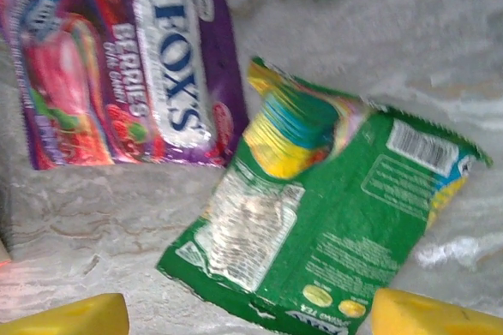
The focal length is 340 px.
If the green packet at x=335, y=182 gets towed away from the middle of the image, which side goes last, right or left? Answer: left
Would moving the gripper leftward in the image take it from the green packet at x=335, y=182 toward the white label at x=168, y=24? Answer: yes
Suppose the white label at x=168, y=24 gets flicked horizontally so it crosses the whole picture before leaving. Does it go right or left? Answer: right
